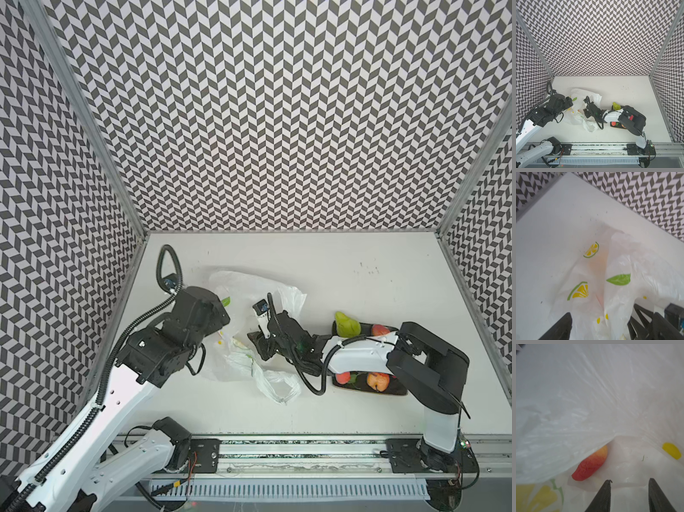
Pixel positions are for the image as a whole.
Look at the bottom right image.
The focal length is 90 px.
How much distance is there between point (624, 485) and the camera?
14.3 centimetres

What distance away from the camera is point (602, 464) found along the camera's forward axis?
0.168m

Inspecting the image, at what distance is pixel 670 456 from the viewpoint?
0.449ft

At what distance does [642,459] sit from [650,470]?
0.83 inches

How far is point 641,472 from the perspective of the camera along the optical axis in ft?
0.470

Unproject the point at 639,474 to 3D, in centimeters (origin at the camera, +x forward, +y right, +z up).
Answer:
(14.3, 6.5, -7.1)

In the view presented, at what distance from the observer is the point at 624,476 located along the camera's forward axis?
150mm

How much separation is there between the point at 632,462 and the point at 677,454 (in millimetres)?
77

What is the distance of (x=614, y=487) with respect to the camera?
148mm

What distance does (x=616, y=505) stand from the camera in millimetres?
134

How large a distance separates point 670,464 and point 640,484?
5.8 cm

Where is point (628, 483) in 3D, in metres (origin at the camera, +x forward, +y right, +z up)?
(0.143, 0.045, -0.083)

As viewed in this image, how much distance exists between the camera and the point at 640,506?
123mm

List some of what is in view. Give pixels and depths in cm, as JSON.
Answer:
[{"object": "red-orange peach", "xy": [590, 465], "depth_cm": 16.5}]
